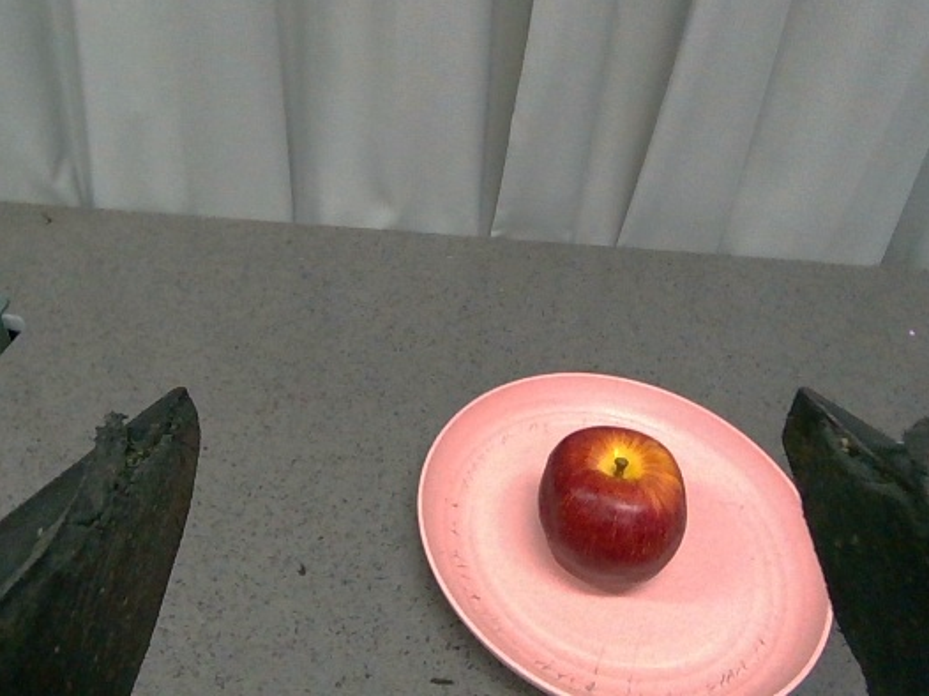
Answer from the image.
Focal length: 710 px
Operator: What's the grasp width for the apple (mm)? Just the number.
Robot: 74
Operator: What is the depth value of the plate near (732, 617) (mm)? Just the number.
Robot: 373
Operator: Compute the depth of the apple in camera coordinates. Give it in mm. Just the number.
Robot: 354
